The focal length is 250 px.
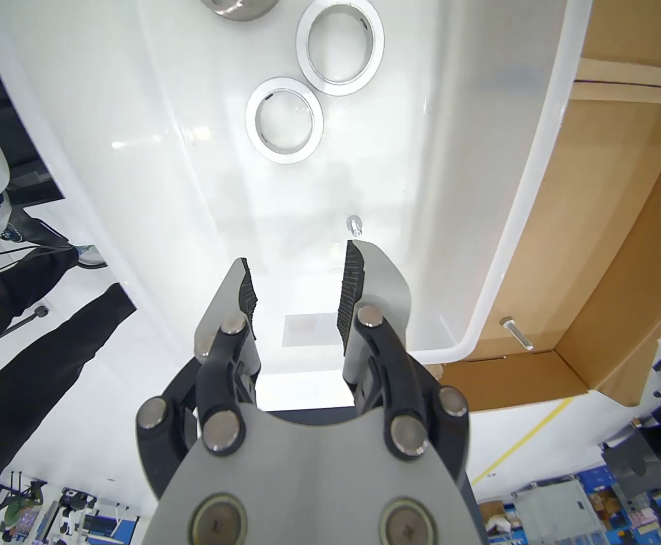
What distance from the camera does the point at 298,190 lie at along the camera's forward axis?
0.194 m

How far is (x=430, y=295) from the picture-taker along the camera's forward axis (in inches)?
8.08

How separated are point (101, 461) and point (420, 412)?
14.819 feet

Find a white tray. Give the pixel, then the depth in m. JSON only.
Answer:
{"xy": [520, 206], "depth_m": 0.101}

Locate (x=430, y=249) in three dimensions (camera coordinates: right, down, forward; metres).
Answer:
(0.098, -0.013, 0.212)

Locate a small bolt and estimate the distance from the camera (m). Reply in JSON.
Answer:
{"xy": [354, 224], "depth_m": 0.204}

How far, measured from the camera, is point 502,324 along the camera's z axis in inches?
11.10

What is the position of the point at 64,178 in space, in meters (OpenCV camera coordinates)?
(-0.110, -0.038, 0.104)

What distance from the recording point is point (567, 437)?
2480mm

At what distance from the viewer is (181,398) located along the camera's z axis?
0.073 meters

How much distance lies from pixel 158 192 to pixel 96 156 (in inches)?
1.92

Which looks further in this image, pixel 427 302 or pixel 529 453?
pixel 529 453

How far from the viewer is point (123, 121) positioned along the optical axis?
0.141m

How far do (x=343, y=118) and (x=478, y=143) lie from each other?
0.085 meters

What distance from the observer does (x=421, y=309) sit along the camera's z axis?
0.200 metres

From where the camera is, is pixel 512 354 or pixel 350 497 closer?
pixel 350 497

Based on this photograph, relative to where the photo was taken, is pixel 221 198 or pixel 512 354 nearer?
pixel 221 198

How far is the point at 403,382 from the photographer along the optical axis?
6.8 centimetres

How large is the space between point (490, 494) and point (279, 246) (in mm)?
6654
